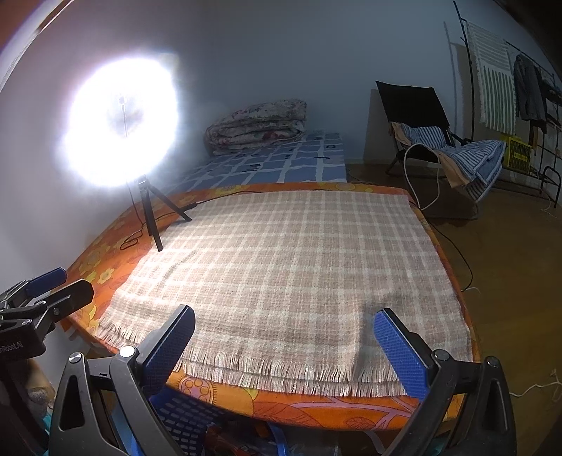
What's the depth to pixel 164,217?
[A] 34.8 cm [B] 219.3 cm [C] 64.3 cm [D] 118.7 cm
C
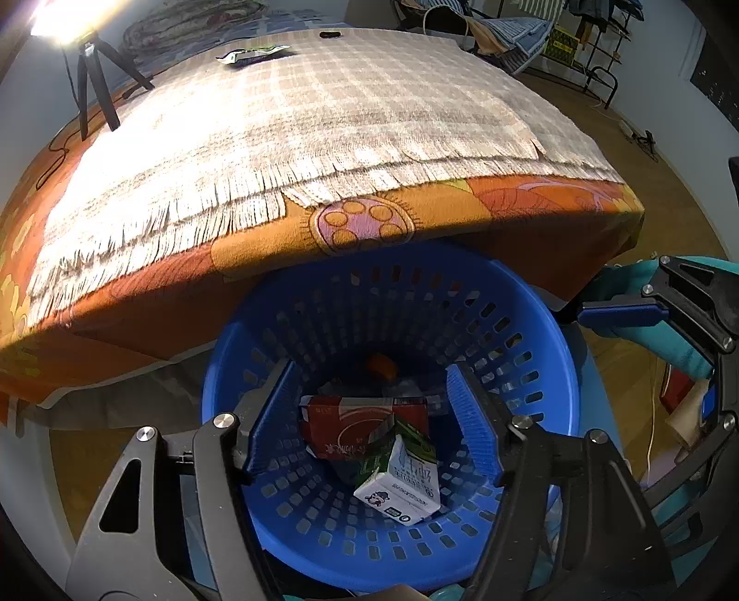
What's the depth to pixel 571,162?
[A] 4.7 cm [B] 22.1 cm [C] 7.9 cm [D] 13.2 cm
B
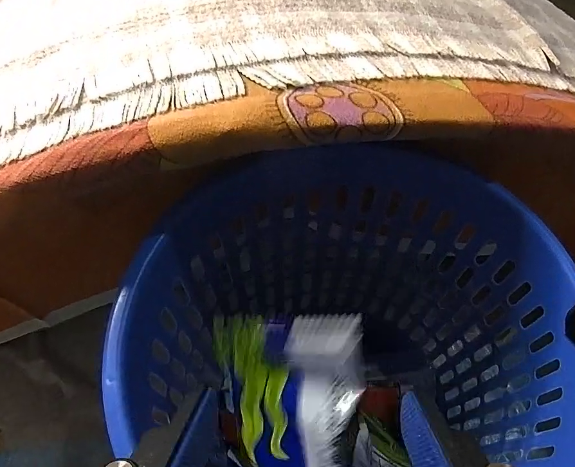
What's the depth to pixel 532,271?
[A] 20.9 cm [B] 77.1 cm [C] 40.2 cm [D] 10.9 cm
A
